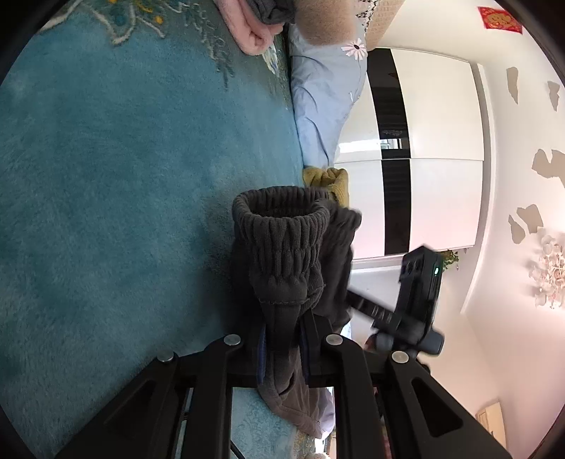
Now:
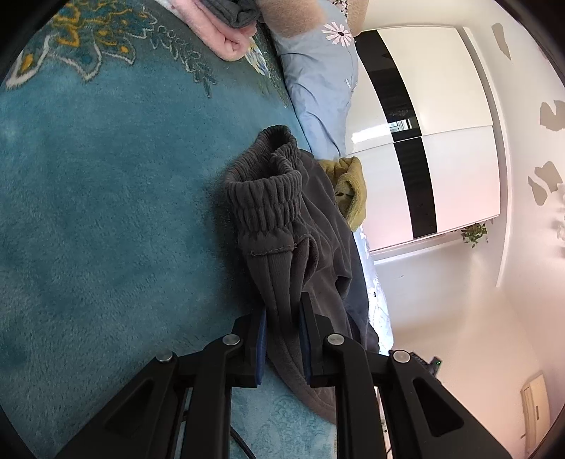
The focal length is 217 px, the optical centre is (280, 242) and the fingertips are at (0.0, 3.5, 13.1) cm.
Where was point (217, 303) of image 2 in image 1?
[212, 305]
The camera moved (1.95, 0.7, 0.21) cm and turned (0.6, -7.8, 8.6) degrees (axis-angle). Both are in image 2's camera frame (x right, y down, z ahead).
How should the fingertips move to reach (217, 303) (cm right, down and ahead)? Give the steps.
In image 1: (212, 305)
Lens distortion: small
Corrected for the turn = (212, 305) rotated by (-0.6, 7.8, -8.6) degrees = (253, 313)
Disparity in x = 253 - 217 = 36 px
Pixels from centre = 253 - 280 = -27 px
Depth = (focal length * move right - pixels from centre * move ahead) / disparity = (217 * 1.95 - (-27) * 0.21) / 36 = (423.15 - (-5.67)) / 36 = 428.82 / 36 = 11.9 cm
Right of the camera ≈ -3.7 cm
Down from the camera ≈ 3.5 cm
Offset = (right, down, depth) - fingertips = (-3.7, 3.5, 11.9) - (0.0, 3.5, 13.1) = (-3.7, 0.0, -1.2) cm
Between the fingers? maybe
